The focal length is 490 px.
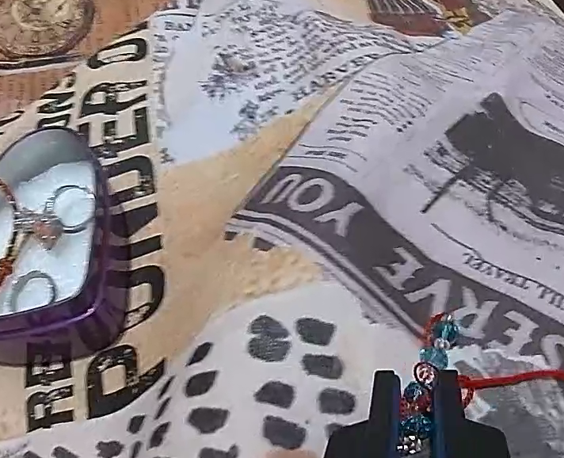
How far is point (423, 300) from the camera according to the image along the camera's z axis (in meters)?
0.141

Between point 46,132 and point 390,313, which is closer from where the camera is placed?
point 390,313

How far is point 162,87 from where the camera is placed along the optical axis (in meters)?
0.264

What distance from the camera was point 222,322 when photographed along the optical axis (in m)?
0.140

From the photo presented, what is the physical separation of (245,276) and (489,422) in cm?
8.3

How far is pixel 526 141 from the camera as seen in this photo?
0.668 feet

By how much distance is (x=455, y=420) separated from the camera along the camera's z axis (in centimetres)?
9.0

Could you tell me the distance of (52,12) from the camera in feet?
1.450

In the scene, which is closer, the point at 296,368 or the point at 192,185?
the point at 296,368

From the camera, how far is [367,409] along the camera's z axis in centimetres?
11.8

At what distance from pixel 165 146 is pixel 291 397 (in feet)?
0.511

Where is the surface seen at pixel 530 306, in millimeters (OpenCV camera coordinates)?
(75, 23, 133)

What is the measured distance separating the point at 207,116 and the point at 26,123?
0.370 feet

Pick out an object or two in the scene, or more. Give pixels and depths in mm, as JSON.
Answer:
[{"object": "purple heart-shaped tin", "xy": [22, 249], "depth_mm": 182}]

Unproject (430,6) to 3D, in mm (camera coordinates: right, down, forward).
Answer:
(117, -195, 377)

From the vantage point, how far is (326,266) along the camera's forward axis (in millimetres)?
144

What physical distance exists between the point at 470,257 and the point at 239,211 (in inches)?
3.47

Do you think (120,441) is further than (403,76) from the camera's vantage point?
No
